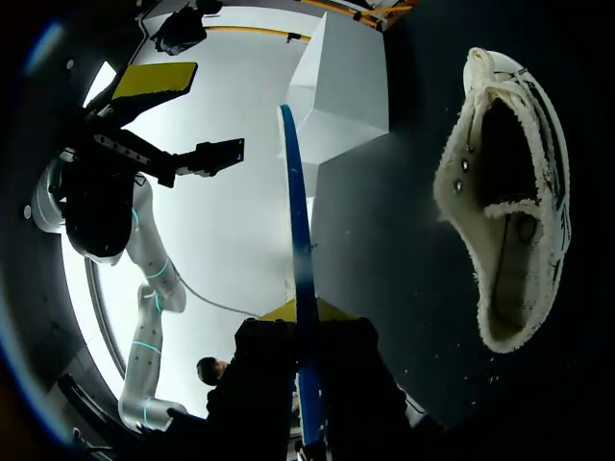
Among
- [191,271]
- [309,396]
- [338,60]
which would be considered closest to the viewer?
[309,396]

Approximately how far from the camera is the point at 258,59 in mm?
1265

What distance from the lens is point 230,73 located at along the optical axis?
1226 millimetres

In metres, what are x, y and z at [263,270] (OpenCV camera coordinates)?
(-0.327, 0.307, 1.440)

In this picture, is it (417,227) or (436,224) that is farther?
(417,227)

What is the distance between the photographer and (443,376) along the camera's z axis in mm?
153

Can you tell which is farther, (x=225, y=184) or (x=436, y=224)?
(x=225, y=184)

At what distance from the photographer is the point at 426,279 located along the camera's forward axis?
0.222 metres

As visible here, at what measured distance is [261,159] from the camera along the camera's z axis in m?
1.381

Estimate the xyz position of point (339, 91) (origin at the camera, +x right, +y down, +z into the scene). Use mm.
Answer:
(51, -224, 276)

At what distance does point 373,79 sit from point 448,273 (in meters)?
0.347

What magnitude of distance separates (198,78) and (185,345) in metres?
2.197

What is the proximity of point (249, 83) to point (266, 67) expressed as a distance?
0.742 ft

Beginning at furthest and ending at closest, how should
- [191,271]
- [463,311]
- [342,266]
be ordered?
[191,271] → [342,266] → [463,311]

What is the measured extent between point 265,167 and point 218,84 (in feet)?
2.782

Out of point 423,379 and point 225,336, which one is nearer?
point 423,379

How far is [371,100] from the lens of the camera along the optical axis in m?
0.293

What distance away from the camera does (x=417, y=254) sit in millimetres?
242

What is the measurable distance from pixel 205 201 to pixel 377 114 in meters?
1.304

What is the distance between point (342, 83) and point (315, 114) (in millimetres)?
79

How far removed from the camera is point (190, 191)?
125.5 centimetres

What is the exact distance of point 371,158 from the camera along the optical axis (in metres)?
0.364

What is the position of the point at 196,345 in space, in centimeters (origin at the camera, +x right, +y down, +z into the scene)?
(-89.8, 93.8, 124.9)
